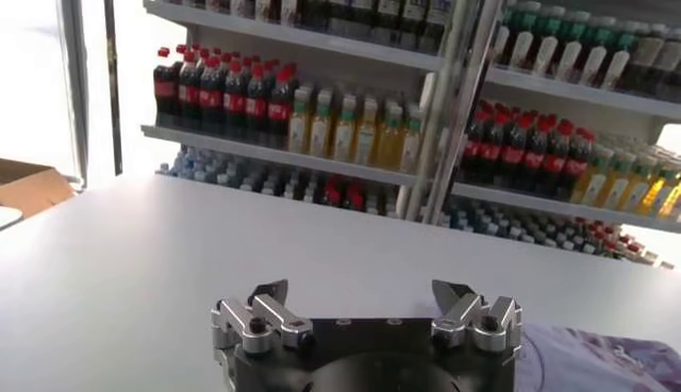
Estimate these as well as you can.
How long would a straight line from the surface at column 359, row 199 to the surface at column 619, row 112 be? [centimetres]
approximately 116.8 centimetres
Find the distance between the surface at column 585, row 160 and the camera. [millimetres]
approximately 1119 millimetres
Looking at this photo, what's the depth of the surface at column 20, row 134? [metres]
approximately 1.841 metres
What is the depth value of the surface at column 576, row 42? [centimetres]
approximately 103.5 centimetres
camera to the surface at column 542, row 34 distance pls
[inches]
approximately 41.2 inches
